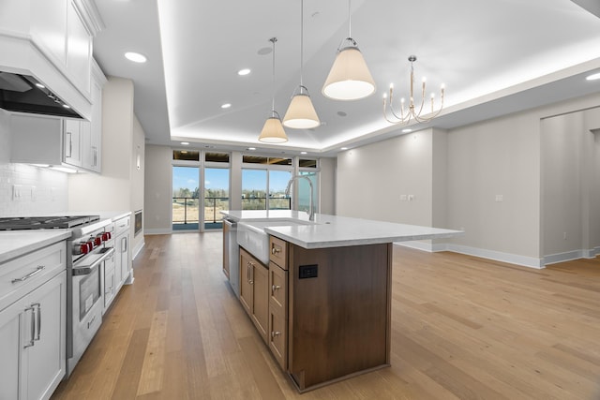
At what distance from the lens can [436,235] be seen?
1.59m

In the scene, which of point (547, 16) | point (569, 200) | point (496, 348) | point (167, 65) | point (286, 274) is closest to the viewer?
point (286, 274)

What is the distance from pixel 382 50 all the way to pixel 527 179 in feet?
10.5

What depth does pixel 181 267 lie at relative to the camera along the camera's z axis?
4367 mm

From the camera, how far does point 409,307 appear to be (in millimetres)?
2840

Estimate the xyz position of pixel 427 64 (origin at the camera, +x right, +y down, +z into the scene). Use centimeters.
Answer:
(186, -198, 416)

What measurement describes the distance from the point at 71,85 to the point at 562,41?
15.8 feet

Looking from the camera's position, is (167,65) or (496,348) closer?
(496,348)

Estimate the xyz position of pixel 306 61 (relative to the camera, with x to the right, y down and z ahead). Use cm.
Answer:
(10, -220, 453)

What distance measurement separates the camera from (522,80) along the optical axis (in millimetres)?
3992

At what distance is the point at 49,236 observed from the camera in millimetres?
1411

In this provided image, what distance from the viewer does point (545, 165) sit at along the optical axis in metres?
4.73

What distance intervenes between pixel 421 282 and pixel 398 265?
0.88 metres

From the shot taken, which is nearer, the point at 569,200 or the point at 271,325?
the point at 271,325

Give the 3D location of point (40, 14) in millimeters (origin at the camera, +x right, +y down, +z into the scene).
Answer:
(-1361, -975, 1499)

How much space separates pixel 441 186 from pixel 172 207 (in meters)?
7.09

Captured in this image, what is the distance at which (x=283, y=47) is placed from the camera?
383cm

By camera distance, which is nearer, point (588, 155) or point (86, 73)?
point (86, 73)

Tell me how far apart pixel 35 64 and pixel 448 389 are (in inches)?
110

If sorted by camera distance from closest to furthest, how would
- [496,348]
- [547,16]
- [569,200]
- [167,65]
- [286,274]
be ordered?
[286,274] < [496,348] < [547,16] < [167,65] < [569,200]

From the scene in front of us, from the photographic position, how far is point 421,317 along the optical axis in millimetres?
2617

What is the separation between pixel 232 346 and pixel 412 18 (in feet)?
12.9

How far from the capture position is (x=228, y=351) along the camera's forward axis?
79.0 inches
